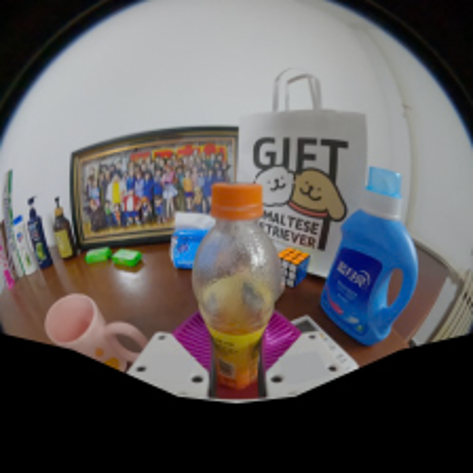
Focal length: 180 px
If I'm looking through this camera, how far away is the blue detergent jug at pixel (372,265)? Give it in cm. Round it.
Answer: About 19 centimetres
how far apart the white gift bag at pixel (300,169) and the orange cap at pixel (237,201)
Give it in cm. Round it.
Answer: About 30 centimetres
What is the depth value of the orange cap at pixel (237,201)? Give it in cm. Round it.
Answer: About 9 centimetres
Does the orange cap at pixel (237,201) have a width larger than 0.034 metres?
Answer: No
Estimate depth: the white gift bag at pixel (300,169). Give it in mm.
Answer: About 336 millimetres
